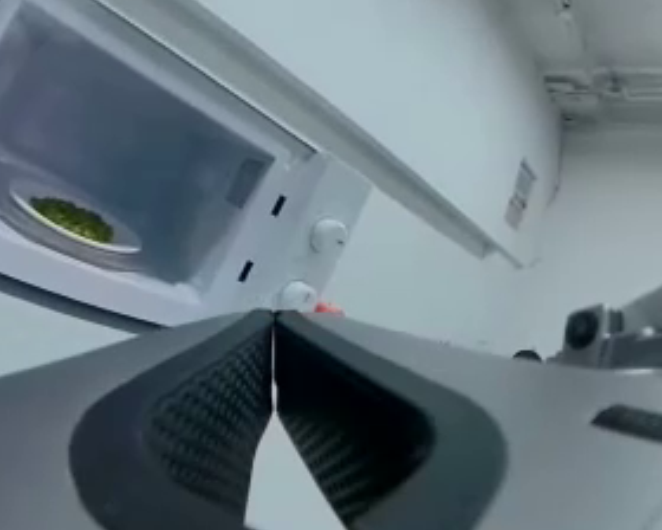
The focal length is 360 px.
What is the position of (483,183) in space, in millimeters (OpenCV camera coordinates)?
(1104, -529, 2504)

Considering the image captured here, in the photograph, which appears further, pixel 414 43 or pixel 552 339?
pixel 552 339

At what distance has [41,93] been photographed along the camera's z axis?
1.160 ft

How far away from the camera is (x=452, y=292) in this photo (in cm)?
283.8

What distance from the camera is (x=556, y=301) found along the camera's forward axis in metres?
3.268

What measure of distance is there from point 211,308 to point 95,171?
0.289 m

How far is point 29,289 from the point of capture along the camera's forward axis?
26.3cm

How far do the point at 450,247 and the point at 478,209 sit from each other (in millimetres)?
341

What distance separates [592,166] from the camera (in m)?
3.218

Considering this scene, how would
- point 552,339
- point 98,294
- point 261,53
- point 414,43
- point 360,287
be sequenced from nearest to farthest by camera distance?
point 98,294, point 261,53, point 414,43, point 360,287, point 552,339

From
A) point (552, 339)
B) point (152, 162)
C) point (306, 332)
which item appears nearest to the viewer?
point (306, 332)

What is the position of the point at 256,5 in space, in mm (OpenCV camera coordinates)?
(-260, -965, 1083)

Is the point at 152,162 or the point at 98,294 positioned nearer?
the point at 98,294

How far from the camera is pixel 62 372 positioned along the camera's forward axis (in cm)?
6.8

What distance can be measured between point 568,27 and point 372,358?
309.6cm

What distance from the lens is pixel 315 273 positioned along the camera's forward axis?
413 millimetres

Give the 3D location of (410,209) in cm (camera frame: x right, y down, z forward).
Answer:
(48.0, -31.9, 217.4)

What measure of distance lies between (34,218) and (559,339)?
380.1 centimetres

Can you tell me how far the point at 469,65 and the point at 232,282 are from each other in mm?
2272

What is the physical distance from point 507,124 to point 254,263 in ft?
9.008

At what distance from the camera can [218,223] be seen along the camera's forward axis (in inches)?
15.27

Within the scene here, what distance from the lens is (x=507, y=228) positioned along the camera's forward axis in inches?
117.63

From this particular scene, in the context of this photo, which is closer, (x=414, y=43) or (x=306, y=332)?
(x=306, y=332)
